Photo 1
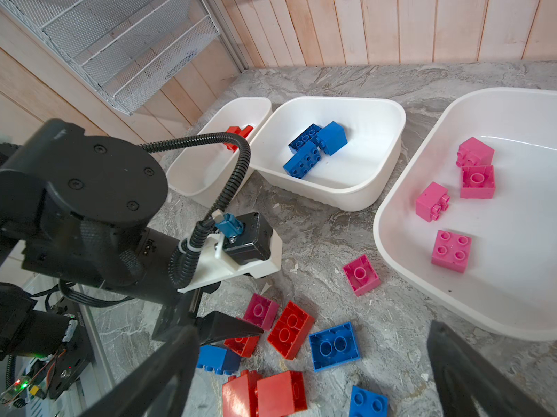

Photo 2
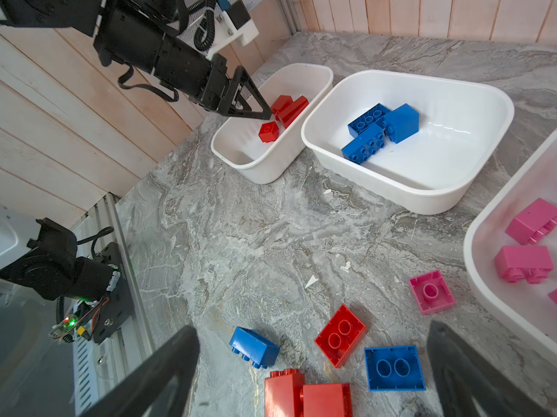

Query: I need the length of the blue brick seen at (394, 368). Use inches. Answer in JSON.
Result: {"estimate_in": 1.9}
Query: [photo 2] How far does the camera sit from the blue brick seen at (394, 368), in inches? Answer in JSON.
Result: {"estimate_in": 8.5}
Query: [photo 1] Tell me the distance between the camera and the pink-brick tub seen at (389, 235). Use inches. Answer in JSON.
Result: {"estimate_in": 10.1}
